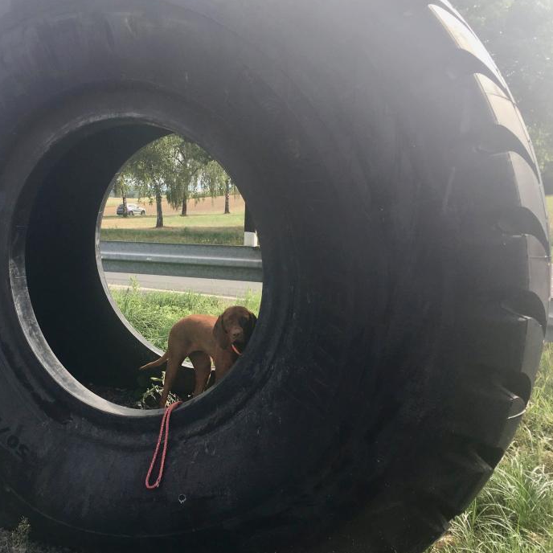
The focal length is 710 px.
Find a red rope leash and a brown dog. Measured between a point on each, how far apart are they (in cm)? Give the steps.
Red rope leash: pixel (164, 445), depth ≈ 290.2 cm
Brown dog: pixel (205, 346), depth ≈ 372.0 cm
Gap in the image plane ≈ 35.0 cm
Depth gap = 372.0 - 290.2 = 81.8 cm
Distance = √(gap in the image plane² + depth gap²) = √(35.0² + 81.8²) = 89.0 cm
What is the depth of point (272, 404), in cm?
272.7
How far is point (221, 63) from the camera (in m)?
2.666
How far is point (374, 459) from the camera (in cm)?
256.4
